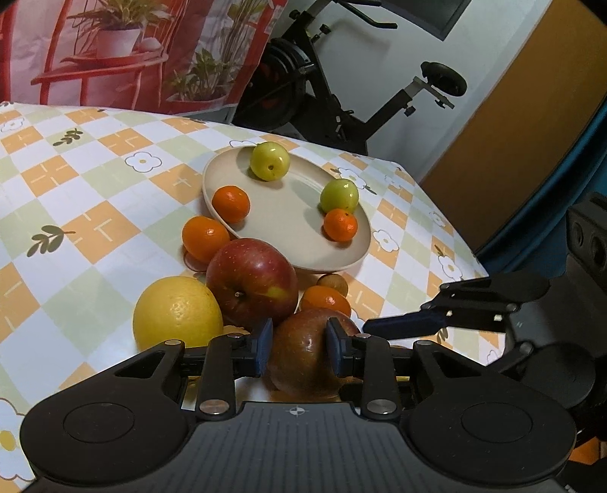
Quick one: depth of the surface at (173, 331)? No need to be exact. ~135 millimetres
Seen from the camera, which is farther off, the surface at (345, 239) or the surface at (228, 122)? the surface at (228, 122)
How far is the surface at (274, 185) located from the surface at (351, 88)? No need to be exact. ~1263 millimetres
